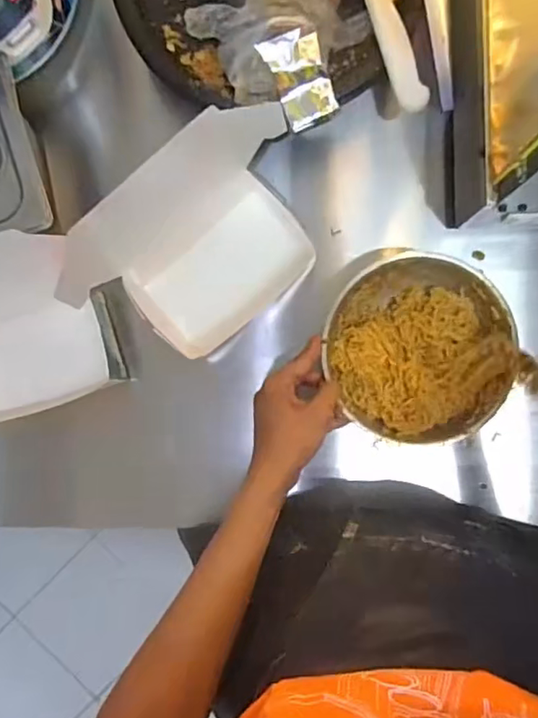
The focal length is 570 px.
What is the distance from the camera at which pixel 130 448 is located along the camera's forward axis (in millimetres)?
2312

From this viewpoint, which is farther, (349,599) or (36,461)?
(36,461)

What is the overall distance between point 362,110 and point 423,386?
0.432m

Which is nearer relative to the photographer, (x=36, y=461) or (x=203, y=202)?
(x=203, y=202)

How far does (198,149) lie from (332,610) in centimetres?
41.0

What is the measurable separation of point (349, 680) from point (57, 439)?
2.085 m

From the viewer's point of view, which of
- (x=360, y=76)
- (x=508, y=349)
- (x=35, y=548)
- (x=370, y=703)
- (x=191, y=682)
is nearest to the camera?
(x=370, y=703)

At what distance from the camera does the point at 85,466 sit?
222.4cm

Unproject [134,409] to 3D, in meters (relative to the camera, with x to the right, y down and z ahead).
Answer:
(-0.544, 0.208, 2.313)

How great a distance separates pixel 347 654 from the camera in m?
0.381

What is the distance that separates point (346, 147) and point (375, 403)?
1.399 feet

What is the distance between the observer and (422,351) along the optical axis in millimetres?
593

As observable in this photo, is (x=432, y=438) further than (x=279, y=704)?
Yes

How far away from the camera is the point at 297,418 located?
1.668 ft

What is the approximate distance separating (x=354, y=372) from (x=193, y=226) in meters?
0.232

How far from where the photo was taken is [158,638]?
16.15 inches

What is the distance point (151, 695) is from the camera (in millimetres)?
385

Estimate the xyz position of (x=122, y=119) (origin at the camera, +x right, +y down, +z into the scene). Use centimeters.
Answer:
(-23.0, -37.6, 91.3)

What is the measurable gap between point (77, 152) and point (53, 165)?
0.074 meters

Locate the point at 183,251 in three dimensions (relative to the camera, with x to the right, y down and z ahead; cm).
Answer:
(-9.6, -12.0, 64.2)

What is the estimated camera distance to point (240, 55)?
0.588 m

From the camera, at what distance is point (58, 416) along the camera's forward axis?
7.289 ft

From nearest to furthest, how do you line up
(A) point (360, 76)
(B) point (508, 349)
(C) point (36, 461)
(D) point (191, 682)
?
(D) point (191, 682) → (B) point (508, 349) → (A) point (360, 76) → (C) point (36, 461)
